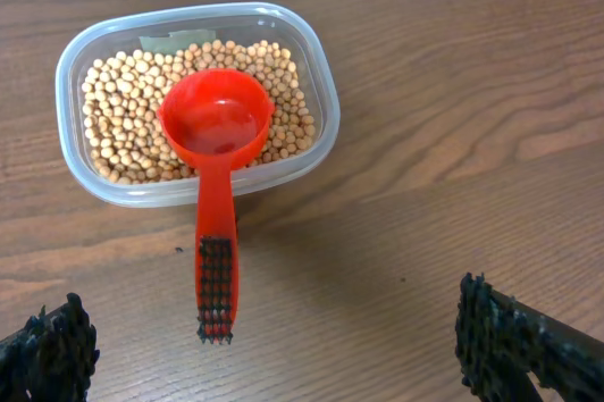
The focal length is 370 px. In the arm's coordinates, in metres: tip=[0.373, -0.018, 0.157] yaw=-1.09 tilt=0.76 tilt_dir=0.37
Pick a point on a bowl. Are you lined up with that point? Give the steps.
Bowl: pixel (246, 23)
Where the gripper would land if it went straight down: (240, 323)
Error right in the picture ≈ -0.004 m
Error up in the picture ≈ 0.185 m
Picture right, in the arm's axes = (cos(yaw), sin(yaw)) = (cos(-1.09), sin(-1.09)) = (0.462, -0.887)
Picture up, in the arm's axes = (-sin(yaw), cos(yaw)) = (0.887, 0.462)
Move = error right × picture right + error up × picture up = -0.004 × (0.462, -0.887) + 0.185 × (0.887, 0.462) = (0.162, 0.089) m
Target = tip + move = (0.373, -0.018) + (0.162, 0.089) = (0.535, 0.071) m
Distance to move = √(0.162² + 0.089²) = 0.185 m
Lined up (within 0.02 m)? 0.185 ≥ 0.02, so no
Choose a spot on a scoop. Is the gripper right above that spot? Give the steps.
Scoop: pixel (216, 110)
Where the gripper would land if it went straight down: (240, 323)
Error right in the picture ≈ -0.021 m
Error up in the picture ≈ 0.132 m
Picture right, in the arm's axes = (cos(yaw), sin(yaw)) = (cos(-1.09), sin(-1.09)) = (0.462, -0.887)
Picture up, in the arm's axes = (-sin(yaw), cos(yaw)) = (0.887, 0.462)
Move = error right × picture right + error up × picture up = -0.021 × (0.462, -0.887) + 0.132 × (0.887, 0.462) = (0.107, 0.080) m
Target = tip + move = (0.373, -0.018) + (0.107, 0.080) = (0.480, 0.062) m
Distance to move = √(0.107² + 0.080²) = 0.134 m
Lined up (within 0.02 m)? 0.134 ≥ 0.02, so no
